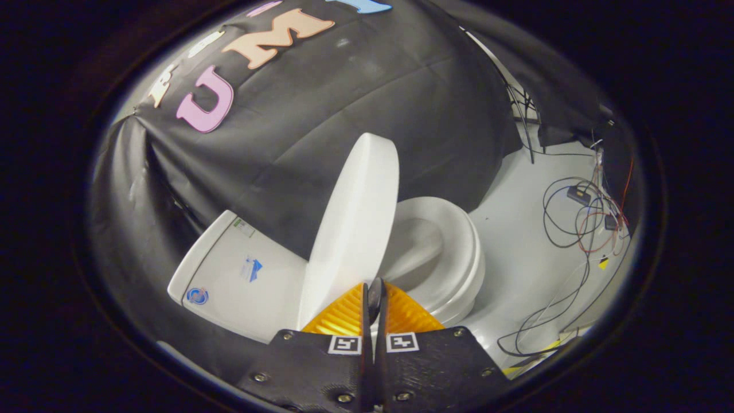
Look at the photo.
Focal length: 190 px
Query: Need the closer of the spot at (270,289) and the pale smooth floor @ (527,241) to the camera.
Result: Between the spot at (270,289) and the pale smooth floor @ (527,241), the lens is nearest to the spot at (270,289).
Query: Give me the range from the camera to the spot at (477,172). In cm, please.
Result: Looking through the camera, the spot at (477,172) is about 65.9 cm away.
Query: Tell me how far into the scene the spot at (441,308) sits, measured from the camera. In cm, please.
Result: The range from the camera to the spot at (441,308) is 23.8 cm.
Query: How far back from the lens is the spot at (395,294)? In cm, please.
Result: The distance between the lens and the spot at (395,294) is 11.7 cm.
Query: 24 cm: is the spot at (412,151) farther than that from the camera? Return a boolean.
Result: true
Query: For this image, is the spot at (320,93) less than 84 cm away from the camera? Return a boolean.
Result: true
